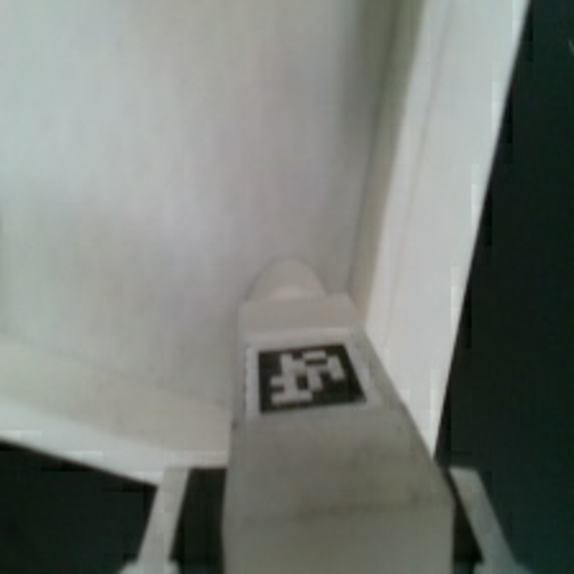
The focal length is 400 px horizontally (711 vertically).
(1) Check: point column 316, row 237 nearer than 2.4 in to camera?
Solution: no
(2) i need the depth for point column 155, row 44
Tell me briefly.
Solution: Approximately 5.1 in.
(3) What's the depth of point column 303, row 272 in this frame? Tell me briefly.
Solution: It's about 5.4 in away.
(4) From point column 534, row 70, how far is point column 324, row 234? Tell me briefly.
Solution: Straight line: 3.1 in.
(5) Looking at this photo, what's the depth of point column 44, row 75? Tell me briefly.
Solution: Looks like 5.1 in.
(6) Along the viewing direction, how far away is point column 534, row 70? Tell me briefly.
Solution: 5.4 in, roughly.
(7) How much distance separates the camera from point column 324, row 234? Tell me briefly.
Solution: Looks like 5.5 in.
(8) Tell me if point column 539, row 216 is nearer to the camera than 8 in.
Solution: yes
